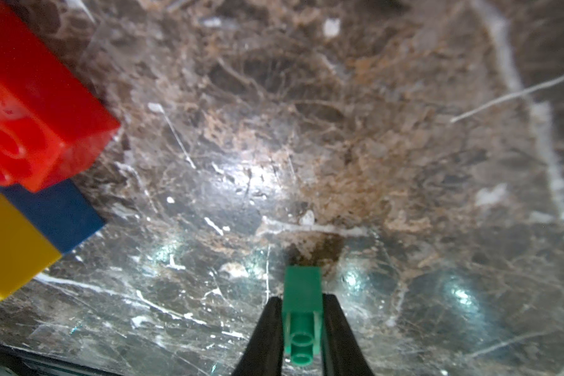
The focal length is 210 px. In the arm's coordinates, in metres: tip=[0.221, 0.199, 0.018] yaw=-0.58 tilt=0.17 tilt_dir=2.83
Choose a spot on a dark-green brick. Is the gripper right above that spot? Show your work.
Dark-green brick: pixel (301, 282)
Where the gripper would land: (303, 307)
Gap right in the picture ≈ -0.001 m
Gap up in the picture ≈ 0.015 m
Picture right, in the arm's axes = (cos(yaw), sin(yaw)) = (cos(-0.58), sin(-0.58)) = (0.836, -0.548)
Picture up, in the arm's axes = (-sin(yaw), cos(yaw)) = (0.548, 0.836)
Move = gap right · picture right + gap up · picture up = -0.001 · (0.836, -0.548) + 0.015 · (0.548, 0.836) = (0.007, 0.013) m
New position = tip + move = (0.221, 0.199) + (0.007, 0.013) = (0.228, 0.212) m
Length of the move = √(0.007² + 0.013²) = 0.015 m
Lined up (within 0.02 m)? 0.015 < 0.02, so yes
